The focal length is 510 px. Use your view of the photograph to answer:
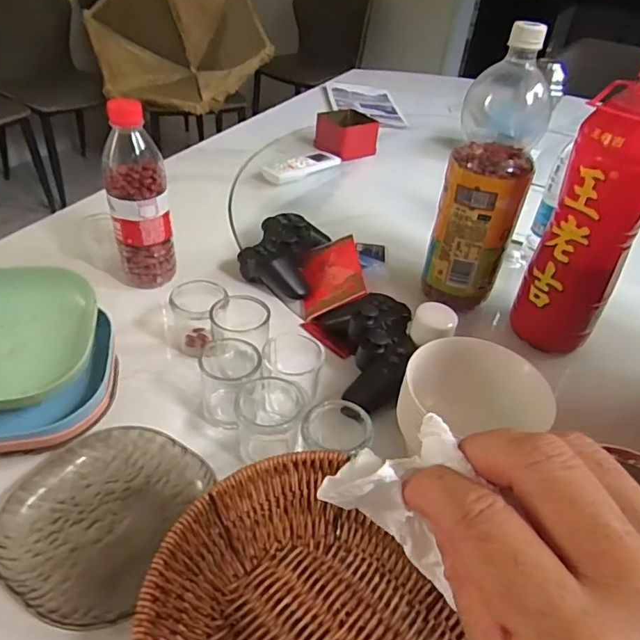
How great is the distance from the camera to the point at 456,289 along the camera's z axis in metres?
0.59

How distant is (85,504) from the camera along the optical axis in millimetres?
390

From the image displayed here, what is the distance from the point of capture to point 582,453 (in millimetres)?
152

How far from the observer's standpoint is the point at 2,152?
93.05 inches

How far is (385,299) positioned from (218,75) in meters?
2.14

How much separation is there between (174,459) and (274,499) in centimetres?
10.8

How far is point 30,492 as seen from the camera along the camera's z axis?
382 mm

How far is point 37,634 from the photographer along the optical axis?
322 mm

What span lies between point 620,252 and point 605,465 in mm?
418

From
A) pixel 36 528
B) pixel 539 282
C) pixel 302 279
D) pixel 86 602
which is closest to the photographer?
pixel 86 602

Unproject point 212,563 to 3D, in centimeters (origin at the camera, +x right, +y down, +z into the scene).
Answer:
(-6.9, 15.8, 33.5)

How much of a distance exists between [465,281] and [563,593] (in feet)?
1.62

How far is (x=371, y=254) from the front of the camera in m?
0.66

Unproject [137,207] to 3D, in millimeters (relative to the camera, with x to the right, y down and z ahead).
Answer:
(-189, -117, 534)

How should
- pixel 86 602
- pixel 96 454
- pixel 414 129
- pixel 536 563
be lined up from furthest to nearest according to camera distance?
pixel 414 129 > pixel 96 454 > pixel 86 602 > pixel 536 563

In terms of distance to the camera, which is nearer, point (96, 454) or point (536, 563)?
point (536, 563)

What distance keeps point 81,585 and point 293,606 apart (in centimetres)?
14.2

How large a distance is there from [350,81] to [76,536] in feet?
4.39

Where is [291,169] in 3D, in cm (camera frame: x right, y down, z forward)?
(-4.7, -25.3, 86.0)

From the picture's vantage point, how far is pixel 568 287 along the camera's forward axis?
518 mm

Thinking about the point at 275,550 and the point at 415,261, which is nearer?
the point at 275,550

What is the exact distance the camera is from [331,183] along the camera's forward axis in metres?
0.91

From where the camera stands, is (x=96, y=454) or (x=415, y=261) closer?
(x=96, y=454)
